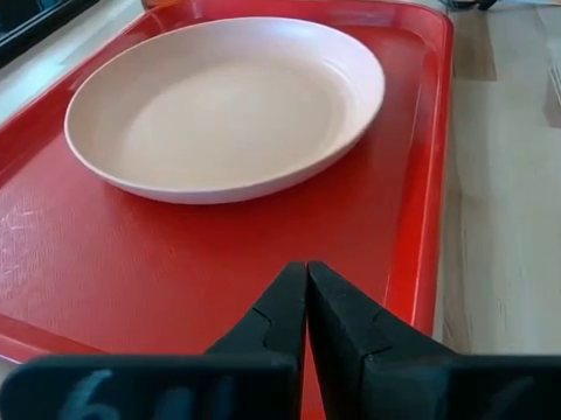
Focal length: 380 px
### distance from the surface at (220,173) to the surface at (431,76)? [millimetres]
Approximately 207 millimetres.

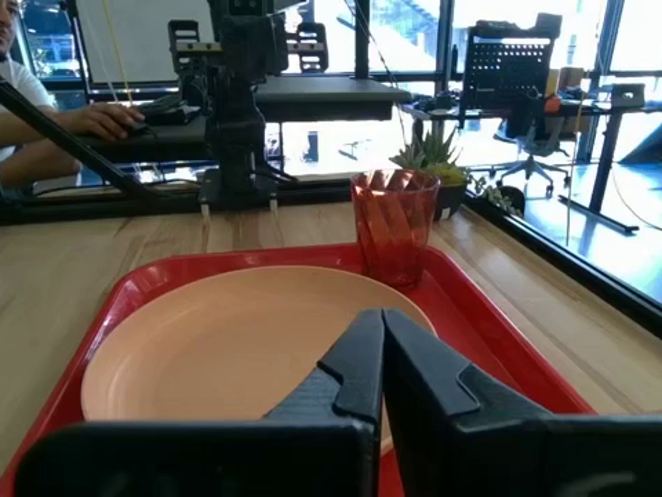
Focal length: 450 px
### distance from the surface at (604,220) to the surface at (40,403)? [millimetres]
Approximately 3541 millimetres.

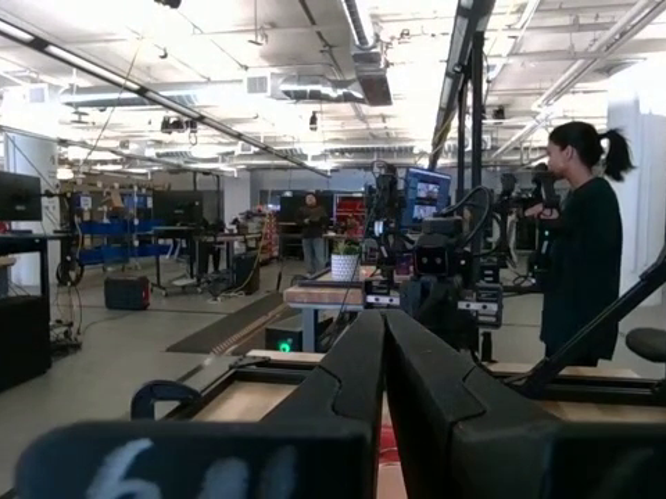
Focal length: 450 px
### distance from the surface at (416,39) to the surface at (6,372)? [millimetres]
Approximately 4163 millimetres.

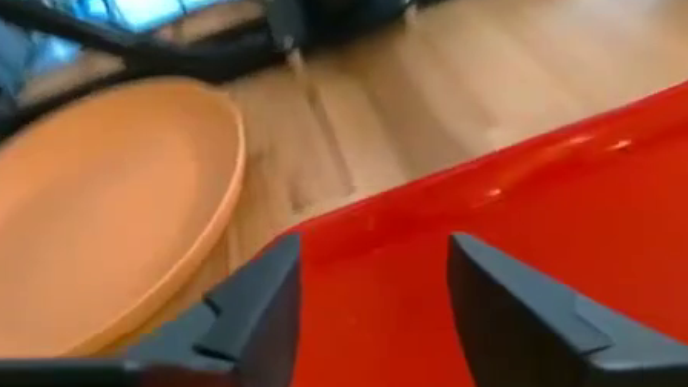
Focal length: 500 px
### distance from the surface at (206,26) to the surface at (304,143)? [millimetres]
Approximately 249 millimetres.

